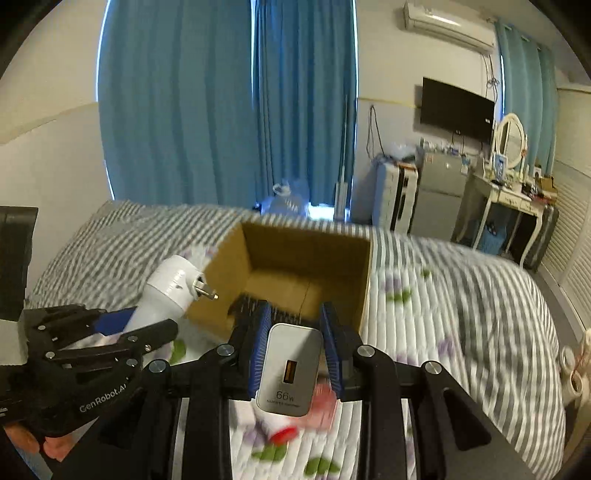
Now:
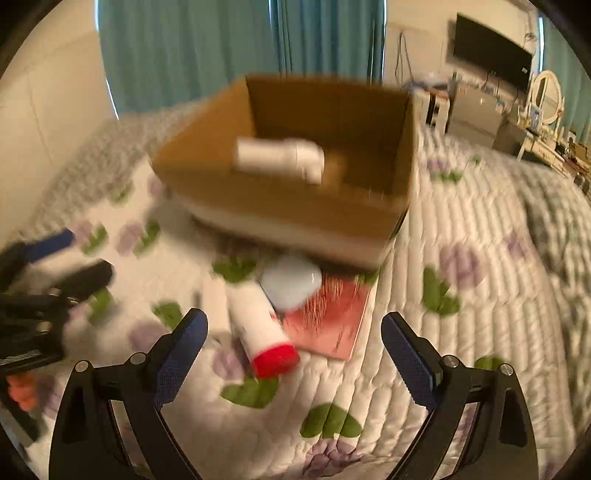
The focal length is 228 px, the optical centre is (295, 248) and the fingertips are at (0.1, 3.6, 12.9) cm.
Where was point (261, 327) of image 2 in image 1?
[274, 418]
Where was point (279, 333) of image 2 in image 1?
[285, 421]
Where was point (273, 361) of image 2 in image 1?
[284, 435]
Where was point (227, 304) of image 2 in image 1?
[250, 406]
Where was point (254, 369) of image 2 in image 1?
[271, 441]
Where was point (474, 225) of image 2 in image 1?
[415, 337]
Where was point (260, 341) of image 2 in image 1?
[275, 425]
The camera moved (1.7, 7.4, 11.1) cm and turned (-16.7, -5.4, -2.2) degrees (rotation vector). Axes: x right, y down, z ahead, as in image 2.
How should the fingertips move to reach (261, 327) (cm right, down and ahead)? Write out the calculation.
Match in image 1: (274, 418)
Lens distortion: too large to triangulate
Depth ~ 15.8 cm
Right of the camera ~ -2.5 cm
Down from the camera ~ 5.8 cm
Offset = (right, down, depth) - fingertips = (-2.5, 5.8, 15.8) - (0.1, 3.6, 12.9) = (-2.6, 2.2, 2.9) cm
If I closed now, would that point be between the fingertips? no
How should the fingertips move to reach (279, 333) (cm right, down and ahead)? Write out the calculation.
Match in image 1: (285, 421)
Lens distortion: too large to triangulate
Depth ~ 15.7 cm
Right of the camera ~ -1.2 cm
Down from the camera ~ 6.2 cm
Offset = (right, down, depth) - fingertips = (-1.2, 6.2, 15.7) - (0.1, 3.6, 12.9) = (-1.3, 2.6, 2.8) cm
If I closed now, would that point be between the fingertips? no
